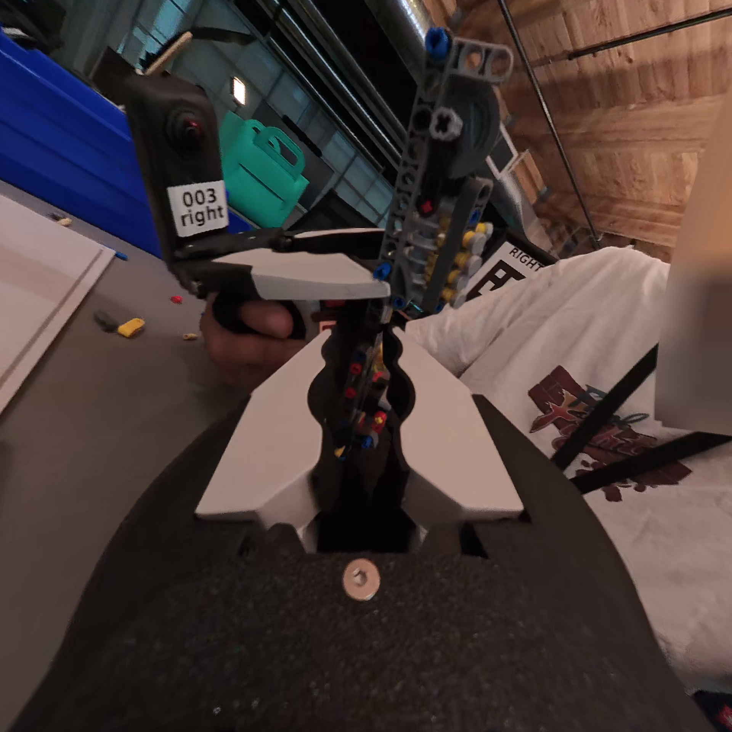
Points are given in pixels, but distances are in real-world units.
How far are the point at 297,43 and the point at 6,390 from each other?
6.773 meters

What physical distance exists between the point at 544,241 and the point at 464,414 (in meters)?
5.498

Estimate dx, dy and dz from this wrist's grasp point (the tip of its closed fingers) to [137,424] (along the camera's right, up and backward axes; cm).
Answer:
(-14.0, -5.0, -3.6)

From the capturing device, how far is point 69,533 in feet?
0.421

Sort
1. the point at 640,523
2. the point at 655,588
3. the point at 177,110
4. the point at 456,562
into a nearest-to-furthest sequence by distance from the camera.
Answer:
the point at 456,562
the point at 177,110
the point at 655,588
the point at 640,523

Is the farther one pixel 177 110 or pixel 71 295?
pixel 71 295

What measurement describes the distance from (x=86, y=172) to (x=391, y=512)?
0.445 metres

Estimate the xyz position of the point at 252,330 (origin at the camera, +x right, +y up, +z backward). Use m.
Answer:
(-0.062, 0.019, -0.168)

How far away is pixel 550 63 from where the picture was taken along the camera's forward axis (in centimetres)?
299.0

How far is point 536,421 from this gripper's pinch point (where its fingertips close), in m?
0.280

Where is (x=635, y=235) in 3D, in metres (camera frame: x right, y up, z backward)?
(3.084, 1.497, -3.511)

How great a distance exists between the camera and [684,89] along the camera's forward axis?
2.451m

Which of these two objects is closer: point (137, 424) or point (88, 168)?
point (137, 424)

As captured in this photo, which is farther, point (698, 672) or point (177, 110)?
point (698, 672)

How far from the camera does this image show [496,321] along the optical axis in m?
0.443

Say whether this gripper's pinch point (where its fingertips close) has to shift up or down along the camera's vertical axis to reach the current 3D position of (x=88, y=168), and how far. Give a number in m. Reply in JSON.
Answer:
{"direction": "up", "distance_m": 0.185}

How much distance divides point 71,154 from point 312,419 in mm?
411

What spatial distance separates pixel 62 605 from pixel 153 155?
210 mm

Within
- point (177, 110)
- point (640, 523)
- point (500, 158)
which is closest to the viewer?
point (177, 110)

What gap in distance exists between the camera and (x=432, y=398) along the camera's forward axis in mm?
95

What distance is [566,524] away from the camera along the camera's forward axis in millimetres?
61

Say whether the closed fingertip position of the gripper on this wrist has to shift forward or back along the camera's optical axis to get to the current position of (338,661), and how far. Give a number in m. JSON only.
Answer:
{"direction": "back", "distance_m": 0.111}

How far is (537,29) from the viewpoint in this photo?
278.0 centimetres

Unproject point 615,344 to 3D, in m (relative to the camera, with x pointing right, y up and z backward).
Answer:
(0.261, 0.023, -0.321)

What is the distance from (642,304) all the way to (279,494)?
1.348 feet

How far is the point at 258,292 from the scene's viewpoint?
0.147 m

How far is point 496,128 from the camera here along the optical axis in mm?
94
